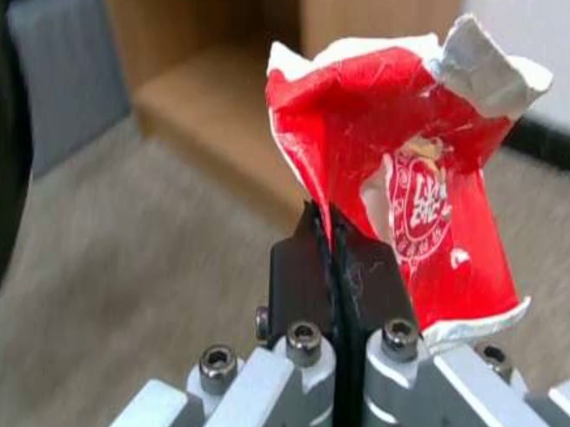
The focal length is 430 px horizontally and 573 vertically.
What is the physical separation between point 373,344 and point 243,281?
0.439 m

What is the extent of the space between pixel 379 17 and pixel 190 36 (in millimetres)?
392

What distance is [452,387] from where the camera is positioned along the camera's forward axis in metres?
0.075

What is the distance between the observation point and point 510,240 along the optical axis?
1.755ft

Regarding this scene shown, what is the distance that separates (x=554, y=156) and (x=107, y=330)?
0.612 m

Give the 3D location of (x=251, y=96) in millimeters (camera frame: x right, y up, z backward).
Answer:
(-52, 135, -659)

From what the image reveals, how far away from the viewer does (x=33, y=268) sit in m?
0.564

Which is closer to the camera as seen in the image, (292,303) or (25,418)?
(292,303)

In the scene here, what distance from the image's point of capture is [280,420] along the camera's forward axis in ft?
0.250

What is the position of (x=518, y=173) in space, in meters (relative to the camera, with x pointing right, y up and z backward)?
(0.336, 0.043, -0.609)

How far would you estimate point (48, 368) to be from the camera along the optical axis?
468 millimetres

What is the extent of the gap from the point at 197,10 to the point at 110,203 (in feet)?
0.952

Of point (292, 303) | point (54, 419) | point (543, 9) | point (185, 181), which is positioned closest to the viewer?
point (292, 303)

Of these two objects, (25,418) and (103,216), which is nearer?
(25,418)

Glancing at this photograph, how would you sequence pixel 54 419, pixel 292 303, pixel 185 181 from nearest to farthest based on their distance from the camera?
1. pixel 292 303
2. pixel 54 419
3. pixel 185 181

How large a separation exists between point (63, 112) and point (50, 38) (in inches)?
3.45

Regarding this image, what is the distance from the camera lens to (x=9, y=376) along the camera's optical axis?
46.5 cm

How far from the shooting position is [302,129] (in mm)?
132

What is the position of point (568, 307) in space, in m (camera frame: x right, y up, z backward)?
(0.315, -0.079, -0.465)

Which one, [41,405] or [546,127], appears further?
[546,127]

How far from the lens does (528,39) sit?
55.5 cm

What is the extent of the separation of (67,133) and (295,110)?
2.215 ft

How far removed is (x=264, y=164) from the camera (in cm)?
54.6
